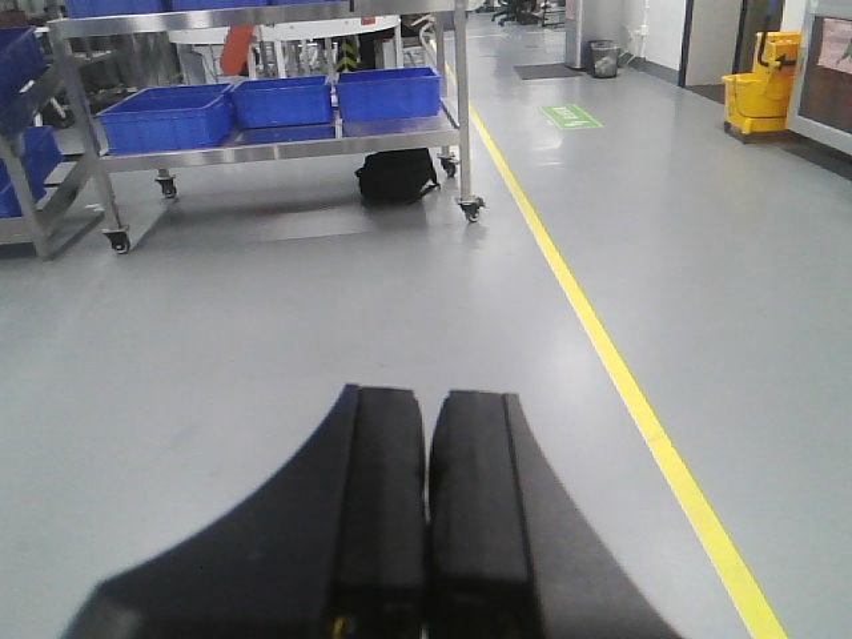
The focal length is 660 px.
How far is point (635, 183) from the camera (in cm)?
309.4
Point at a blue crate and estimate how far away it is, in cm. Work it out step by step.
Position in the image: (380, 93)
Endpoints: (339, 97), (439, 90)
Size in the image = √((439 − 339)² + (97 − 90)²) = 100 px
Real size ≈ 43.2 cm
Distance = focal length × real size / size in the image = 660 × 43.2 / 100 = 285.1 cm
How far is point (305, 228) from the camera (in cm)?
276.0
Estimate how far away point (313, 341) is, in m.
1.920
